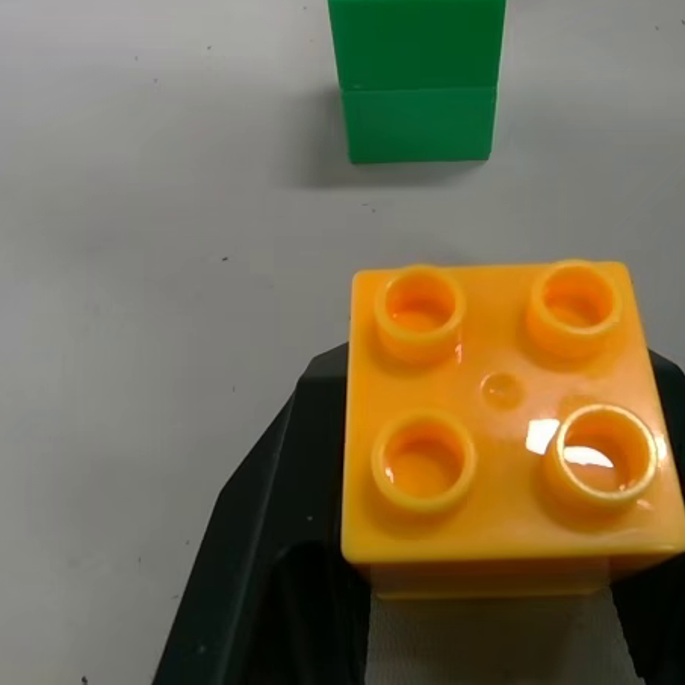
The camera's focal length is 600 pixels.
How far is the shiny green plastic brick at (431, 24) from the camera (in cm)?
11.2
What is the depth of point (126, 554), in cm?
9.5
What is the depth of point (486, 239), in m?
0.13
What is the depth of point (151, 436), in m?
0.10
